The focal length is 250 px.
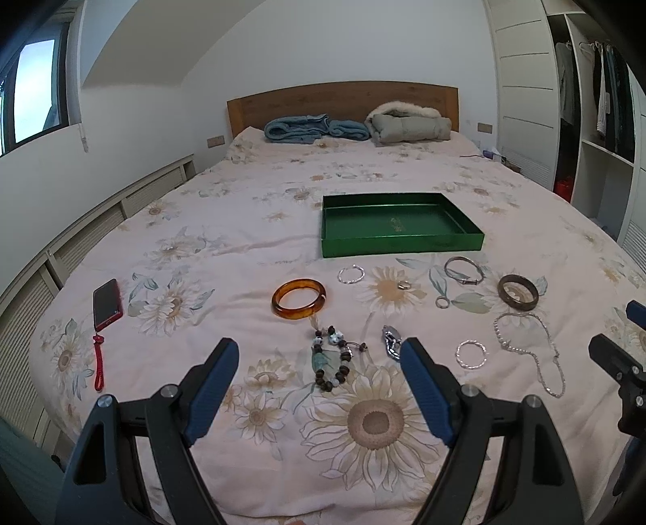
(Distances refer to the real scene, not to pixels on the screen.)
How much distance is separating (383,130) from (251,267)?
1290 millimetres

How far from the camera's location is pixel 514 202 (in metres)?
0.567

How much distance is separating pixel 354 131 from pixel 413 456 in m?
1.664

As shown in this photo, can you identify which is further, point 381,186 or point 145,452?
point 381,186

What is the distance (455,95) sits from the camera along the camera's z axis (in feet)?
4.590

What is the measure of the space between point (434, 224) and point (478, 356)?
0.330m

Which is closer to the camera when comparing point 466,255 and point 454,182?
point 466,255

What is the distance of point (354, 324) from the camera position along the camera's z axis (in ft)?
0.974

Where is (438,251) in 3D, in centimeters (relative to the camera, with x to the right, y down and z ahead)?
(20.8, -3.6, 40.0)

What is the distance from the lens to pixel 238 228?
1.873 feet

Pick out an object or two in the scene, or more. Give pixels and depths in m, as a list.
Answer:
- floral-covered bed [242, 250]: 0.477 m
- green tray [400, 246]: 0.398 m

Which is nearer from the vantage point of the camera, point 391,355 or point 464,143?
point 391,355

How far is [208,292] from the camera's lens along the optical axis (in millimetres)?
384

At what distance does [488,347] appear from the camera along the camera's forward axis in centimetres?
23.5

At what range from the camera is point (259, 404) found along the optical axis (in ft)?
0.743

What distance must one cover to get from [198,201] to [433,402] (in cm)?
94.0

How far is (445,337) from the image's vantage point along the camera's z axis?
26.0cm

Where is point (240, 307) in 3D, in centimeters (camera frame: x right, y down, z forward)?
(-11.5, 5.1, 34.3)
